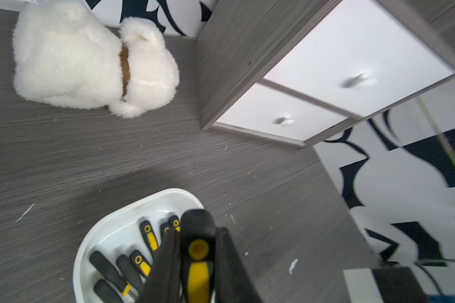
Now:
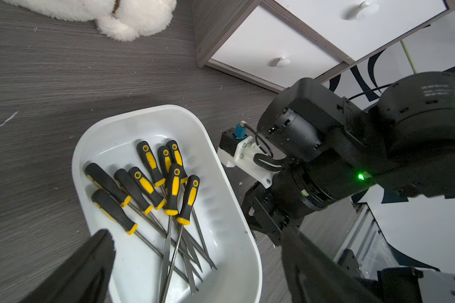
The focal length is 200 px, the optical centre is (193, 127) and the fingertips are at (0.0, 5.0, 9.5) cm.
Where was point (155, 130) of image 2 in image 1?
[157, 207]
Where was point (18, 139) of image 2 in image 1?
[33, 231]
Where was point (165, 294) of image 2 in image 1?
out of view
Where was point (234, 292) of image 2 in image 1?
out of view
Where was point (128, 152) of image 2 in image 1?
[132, 232]
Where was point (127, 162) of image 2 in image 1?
[130, 243]
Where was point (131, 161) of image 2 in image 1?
[134, 241]
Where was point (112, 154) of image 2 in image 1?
[116, 237]
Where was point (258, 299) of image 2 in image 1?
out of view
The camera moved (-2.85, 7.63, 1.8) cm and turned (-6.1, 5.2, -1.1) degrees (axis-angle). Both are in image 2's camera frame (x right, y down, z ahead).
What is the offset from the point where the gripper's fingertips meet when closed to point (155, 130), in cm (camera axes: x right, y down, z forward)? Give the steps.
In image 1: (157, 207)
Lens distortion: small, but non-square pixels can throw off triangulation
Depth by eye ≈ 28.9 cm
Right of the camera = (x - centre x) * depth / focal length = (155 - 193) * 28.9 / 200 = -5.5 cm
Down from the camera = (y - centre y) * depth / focal length = (130 - 127) * 28.9 / 200 = 0.4 cm
Offset = (right, down, depth) - fingertips = (-5.5, 0.4, 28.9) - (0.0, 5.0, 9.5) = (-5.5, -4.6, 19.4) cm
Would closing now pinch that exact spot? no
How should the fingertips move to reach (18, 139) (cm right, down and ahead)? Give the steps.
In image 1: (33, 231)
Lens distortion: small, but non-square pixels can throw off triangulation
Depth by eye ≈ 21.5 cm
Right of the camera = (x - centre x) * depth / focal length = (18 - 193) * 21.5 / 200 = -18.8 cm
Down from the camera = (y - centre y) * depth / focal length = (139 - 127) * 21.5 / 200 = 1.3 cm
Offset = (right, down, depth) - fingertips = (-18.8, 1.3, 21.5) - (0.0, 5.0, 9.5) = (-18.8, -3.7, 12.0) cm
Would closing now pinch that exact spot? no
